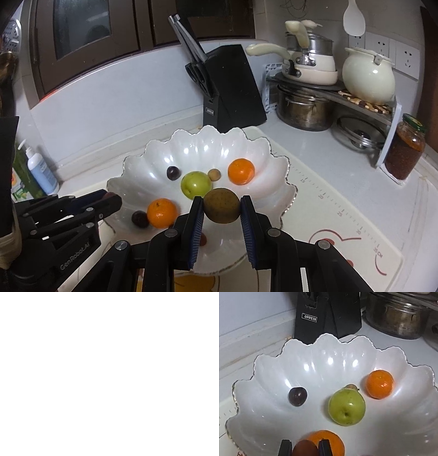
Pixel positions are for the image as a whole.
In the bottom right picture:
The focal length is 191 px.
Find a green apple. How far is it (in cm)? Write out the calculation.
Position in the image: (346, 406)
Edges: (336, 391), (356, 424)
Apparent size = √((356 - 336)² + (424 - 391)²) = 39 px
True size ≈ 4.9 cm
Depth = focal length · true size / apparent size = 191 · 4.9 / 39 = 24.0 cm
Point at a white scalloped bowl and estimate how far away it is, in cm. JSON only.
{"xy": [416, 387], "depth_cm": 26.1}
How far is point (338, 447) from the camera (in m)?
0.196
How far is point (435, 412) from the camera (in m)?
0.221
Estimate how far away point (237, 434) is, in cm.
18.2
